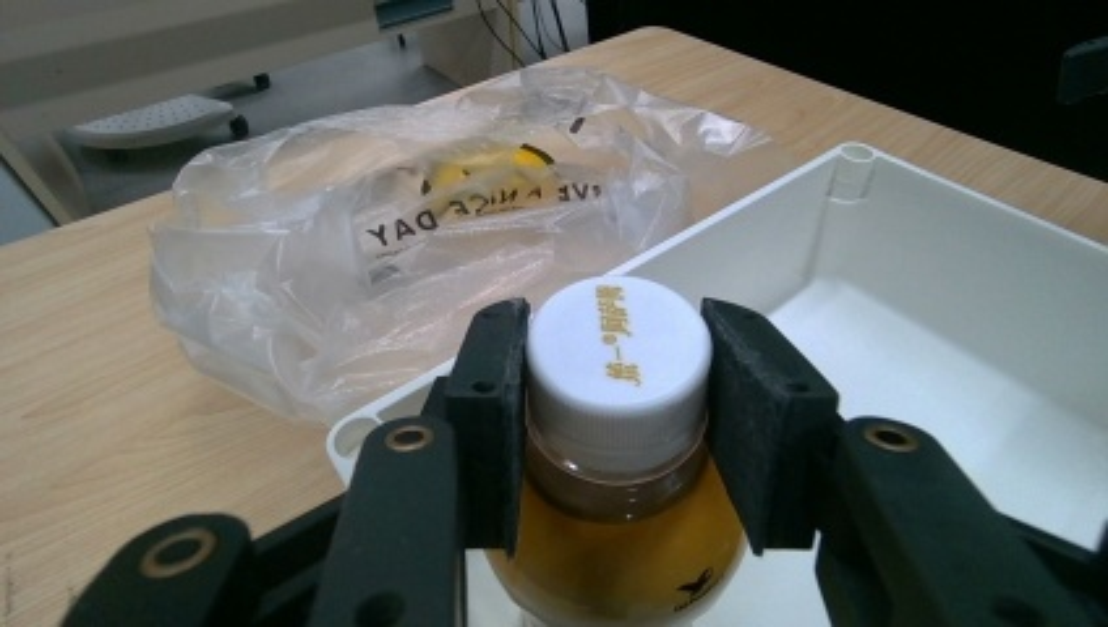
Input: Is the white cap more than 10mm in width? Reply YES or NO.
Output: YES
